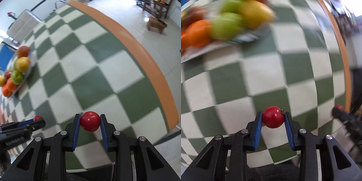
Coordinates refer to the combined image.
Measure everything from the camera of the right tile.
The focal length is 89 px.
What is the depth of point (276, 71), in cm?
18.4
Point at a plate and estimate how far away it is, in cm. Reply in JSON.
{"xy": [246, 38], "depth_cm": 13.7}
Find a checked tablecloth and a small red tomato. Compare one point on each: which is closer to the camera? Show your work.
Checked tablecloth: at (257, 73), depth ≈ 17.5 cm
Small red tomato: at (273, 119), depth ≈ 11.1 cm
Comparison: 11.1 < 17.5
Closer to the camera: small red tomato
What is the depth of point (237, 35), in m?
0.120
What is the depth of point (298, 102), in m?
0.205
